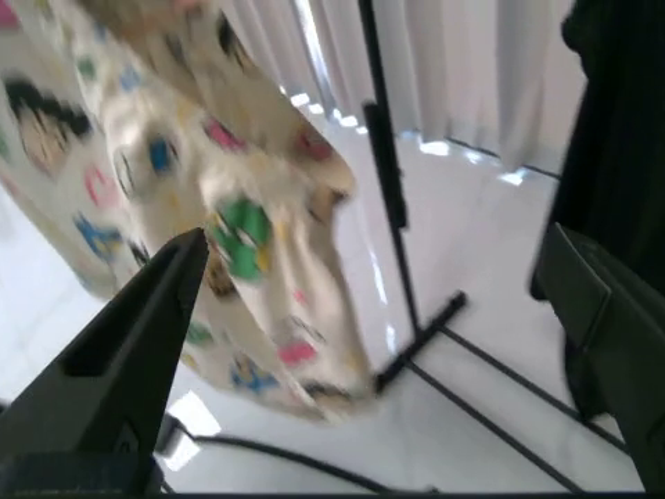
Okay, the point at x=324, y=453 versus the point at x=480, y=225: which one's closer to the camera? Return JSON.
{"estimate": "point at x=324, y=453"}
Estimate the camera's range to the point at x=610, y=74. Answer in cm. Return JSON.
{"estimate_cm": 49.9}
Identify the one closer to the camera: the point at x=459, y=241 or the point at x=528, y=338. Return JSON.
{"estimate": "point at x=528, y=338"}
